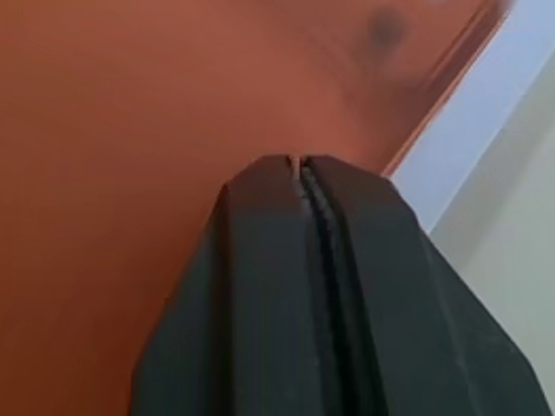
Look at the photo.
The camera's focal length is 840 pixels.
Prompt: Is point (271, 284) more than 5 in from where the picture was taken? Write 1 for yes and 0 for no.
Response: 0

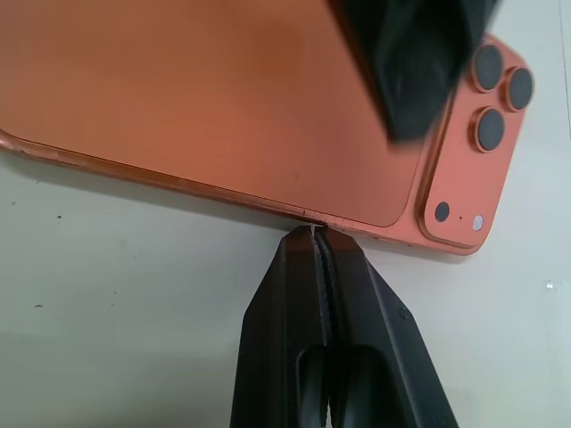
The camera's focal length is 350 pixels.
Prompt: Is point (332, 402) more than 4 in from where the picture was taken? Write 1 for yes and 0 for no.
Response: 0

